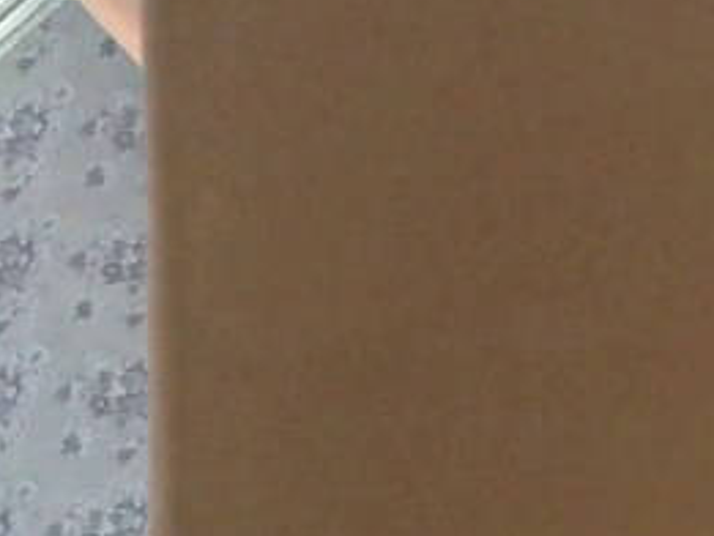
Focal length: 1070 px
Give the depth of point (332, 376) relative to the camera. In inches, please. 2.4 inches
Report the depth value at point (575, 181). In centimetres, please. 6.1 centimetres
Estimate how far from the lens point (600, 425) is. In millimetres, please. 59 millimetres
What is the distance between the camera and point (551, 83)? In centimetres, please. 6.2 centimetres
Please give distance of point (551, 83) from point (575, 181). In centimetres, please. 0.6 centimetres
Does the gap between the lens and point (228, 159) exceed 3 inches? no
